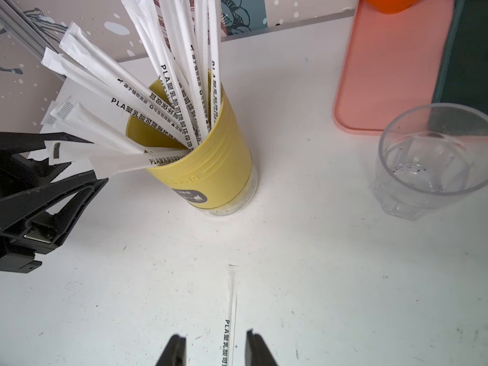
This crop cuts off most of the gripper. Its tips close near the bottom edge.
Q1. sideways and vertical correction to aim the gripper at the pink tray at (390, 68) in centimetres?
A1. The in-plane displacement between the gripper axis and the pink tray at (390, 68) amounts to 24.2 cm right and 9.8 cm up.

